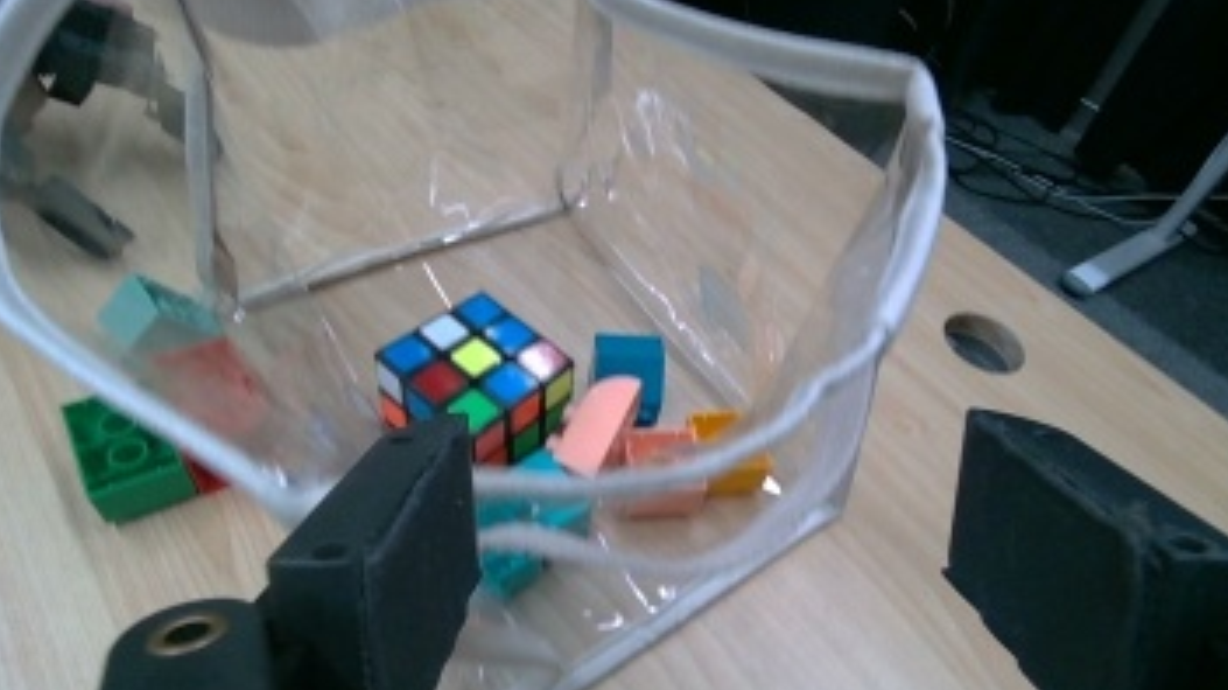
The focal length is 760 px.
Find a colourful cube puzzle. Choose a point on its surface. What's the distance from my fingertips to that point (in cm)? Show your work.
Where the fingertips would meet: at (709, 450), depth ~ 11.2 cm
Colourful cube puzzle: at (474, 366), depth ~ 29.3 cm
Forward = object depth - fingertip depth = 29.3 - 11.2 = 18.1 cm
Right of the fingertips ~ -7.6 cm
Down from the fingertips ~ -2.2 cm
Distance = sqrt(forward**2 + right**2 + down**2) = sqrt(18.1**2 + (-7.6)**2 + (-2.2)**2) = 19.8 cm
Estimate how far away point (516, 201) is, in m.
0.450
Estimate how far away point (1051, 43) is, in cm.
202.4
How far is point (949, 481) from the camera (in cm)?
37.7
